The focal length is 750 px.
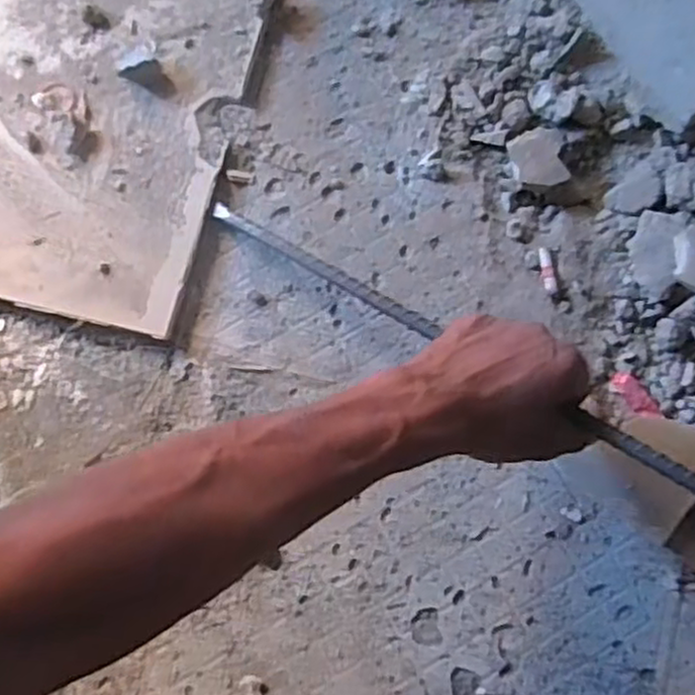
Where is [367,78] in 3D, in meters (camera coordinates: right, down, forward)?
(0.017, -0.218, 0.592)

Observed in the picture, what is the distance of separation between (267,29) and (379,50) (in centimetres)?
9.3

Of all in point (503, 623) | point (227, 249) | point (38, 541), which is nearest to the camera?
point (38, 541)

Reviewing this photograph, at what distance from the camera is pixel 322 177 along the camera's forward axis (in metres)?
0.58

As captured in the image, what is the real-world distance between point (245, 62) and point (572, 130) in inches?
10.38

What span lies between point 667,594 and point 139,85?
54.4 cm

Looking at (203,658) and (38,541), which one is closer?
(38,541)

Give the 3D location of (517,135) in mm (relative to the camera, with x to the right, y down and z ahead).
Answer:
(134, -167, 575)

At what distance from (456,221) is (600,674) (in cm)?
33.6

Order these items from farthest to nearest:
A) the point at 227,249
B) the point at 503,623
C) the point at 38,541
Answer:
the point at 227,249, the point at 503,623, the point at 38,541

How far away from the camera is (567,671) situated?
0.52m

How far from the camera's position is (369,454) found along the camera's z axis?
36.4cm

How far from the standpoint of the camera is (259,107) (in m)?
0.59

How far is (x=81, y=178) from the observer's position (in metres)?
0.58

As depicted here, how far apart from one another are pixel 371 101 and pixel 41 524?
42.4 cm

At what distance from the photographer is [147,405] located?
0.56 m

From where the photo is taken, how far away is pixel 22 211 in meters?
0.58

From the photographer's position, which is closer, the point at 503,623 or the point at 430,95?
the point at 503,623

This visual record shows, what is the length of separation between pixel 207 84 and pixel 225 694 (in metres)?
0.45

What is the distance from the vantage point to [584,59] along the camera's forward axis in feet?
1.90

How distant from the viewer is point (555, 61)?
0.58 m

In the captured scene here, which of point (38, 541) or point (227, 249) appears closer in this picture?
point (38, 541)

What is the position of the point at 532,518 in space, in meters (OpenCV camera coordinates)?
(0.132, 0.120, 0.533)
